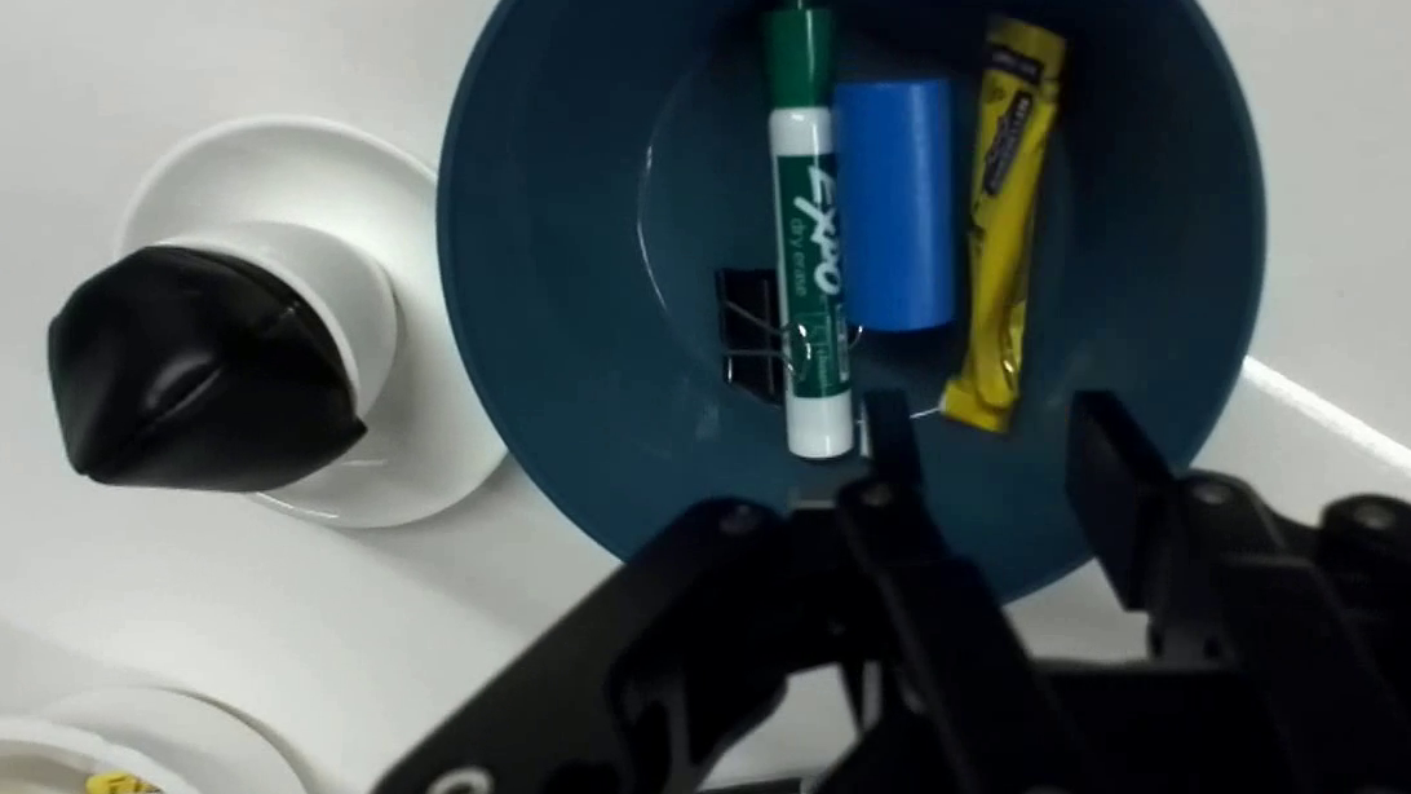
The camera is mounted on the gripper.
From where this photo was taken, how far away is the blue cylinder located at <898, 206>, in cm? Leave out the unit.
23.2
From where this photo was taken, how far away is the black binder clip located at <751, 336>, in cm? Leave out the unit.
26.3
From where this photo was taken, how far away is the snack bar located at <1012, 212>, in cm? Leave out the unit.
24.1
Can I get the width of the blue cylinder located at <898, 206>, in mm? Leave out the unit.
30
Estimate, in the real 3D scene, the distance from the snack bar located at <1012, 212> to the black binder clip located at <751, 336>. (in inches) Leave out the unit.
3.1
